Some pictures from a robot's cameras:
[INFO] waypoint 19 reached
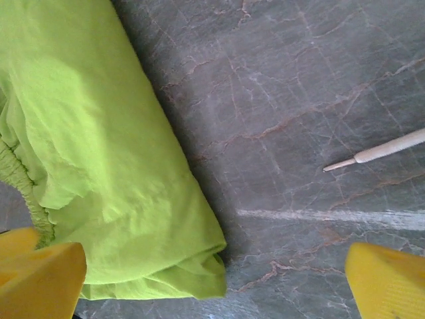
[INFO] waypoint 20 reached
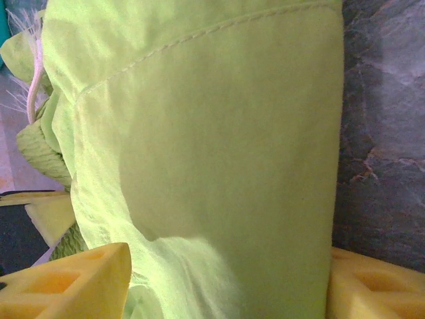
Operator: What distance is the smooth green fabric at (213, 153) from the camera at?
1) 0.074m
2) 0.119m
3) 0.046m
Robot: 1)
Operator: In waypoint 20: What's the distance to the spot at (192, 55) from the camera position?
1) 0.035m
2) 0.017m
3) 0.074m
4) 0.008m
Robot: 3)
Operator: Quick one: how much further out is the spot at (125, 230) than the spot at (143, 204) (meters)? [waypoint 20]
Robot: 0.025m
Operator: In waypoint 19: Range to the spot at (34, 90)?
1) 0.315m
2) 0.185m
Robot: 2)
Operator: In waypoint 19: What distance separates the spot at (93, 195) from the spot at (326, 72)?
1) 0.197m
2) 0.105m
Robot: 1)
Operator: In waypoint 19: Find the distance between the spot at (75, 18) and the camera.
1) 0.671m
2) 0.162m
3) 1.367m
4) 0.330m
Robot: 2)
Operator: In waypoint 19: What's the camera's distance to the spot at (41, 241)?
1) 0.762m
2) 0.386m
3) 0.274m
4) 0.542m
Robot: 3)
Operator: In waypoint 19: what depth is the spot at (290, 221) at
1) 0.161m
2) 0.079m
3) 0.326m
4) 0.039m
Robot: 1)
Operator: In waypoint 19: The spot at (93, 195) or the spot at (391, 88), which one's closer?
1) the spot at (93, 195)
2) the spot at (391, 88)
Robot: 2)
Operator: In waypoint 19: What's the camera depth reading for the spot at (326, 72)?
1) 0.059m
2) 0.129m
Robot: 2)
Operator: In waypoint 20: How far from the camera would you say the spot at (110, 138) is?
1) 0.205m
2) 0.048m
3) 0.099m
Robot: 3)
